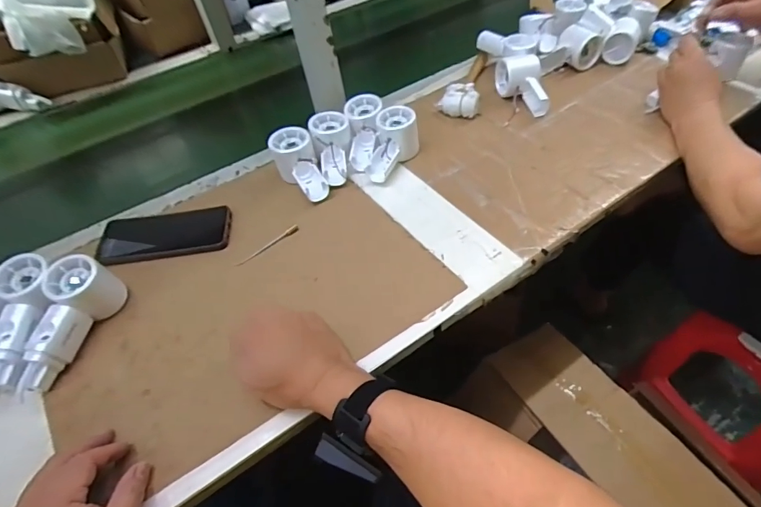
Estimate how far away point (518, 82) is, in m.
0.667
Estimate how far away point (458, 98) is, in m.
0.690
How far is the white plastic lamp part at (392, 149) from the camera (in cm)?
61.5
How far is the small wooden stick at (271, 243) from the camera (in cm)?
55.5
